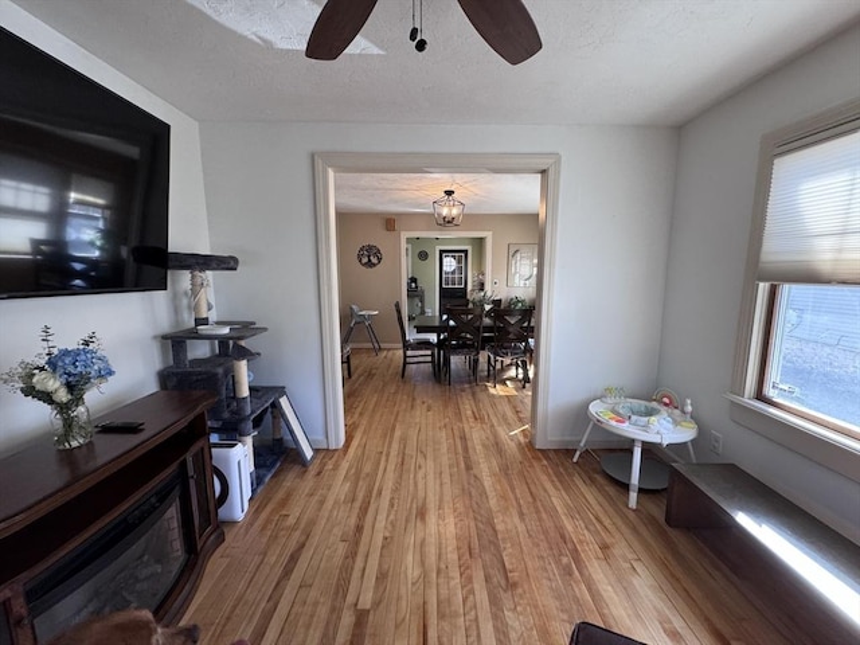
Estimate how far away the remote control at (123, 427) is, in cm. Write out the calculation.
Opposite edges: (96, 427), (144, 427)
Actual size across the view: about 18.3 cm
Apparent size = 144 - 96 = 48 px
Focal length: about 340 px
Distance = focal length * actual size / apparent size = 340 * 18.3 / 48 = 129.6 cm
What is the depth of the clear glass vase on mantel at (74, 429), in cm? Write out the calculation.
Opposite edges: (65, 408), (74, 448)
Actual size across the view: about 13.9 cm
Apparent size = sqrt((74 - 65)^2 + (448 - 408)^2) = 41 px
Distance = focal length * actual size / apparent size = 340 * 13.9 / 41 = 115.3 cm
